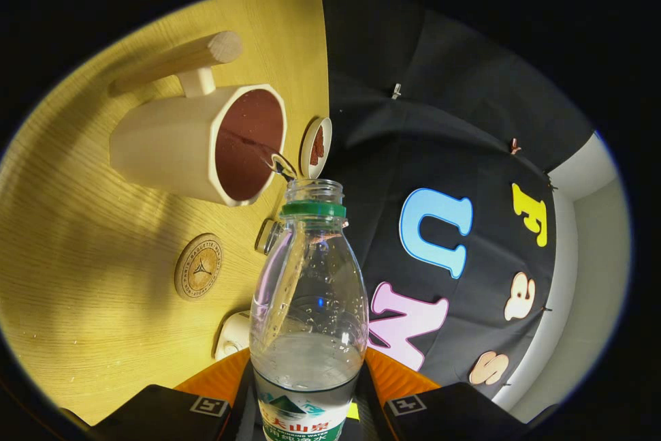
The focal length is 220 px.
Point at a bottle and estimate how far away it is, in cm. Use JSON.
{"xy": [308, 306], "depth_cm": 9.3}
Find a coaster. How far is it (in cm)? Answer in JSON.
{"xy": [198, 266], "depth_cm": 26.8}
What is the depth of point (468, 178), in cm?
69.6
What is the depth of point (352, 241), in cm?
69.8
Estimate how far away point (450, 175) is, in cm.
70.5
